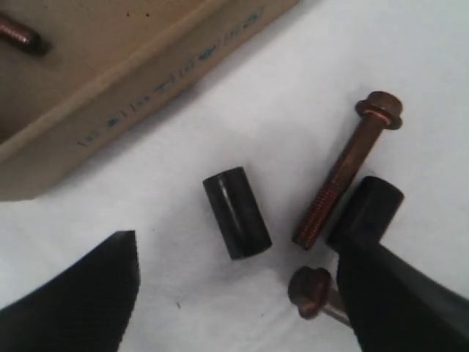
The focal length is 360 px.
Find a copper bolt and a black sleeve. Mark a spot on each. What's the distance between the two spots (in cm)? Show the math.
Copper bolt: at (348, 167), depth ≈ 13.9 cm
Black sleeve: at (236, 213), depth ≈ 12.7 cm
Offset across the image ≈ 4.6 cm
Depth offset = 13.9 − 12.7 = 1.2 cm
Straight-line distance = √(offset across the image² + depth offset²) = √(4.6² + 1.2²) = 4.8 cm
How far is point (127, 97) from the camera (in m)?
0.108
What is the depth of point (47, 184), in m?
0.126
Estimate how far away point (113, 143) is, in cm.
13.9
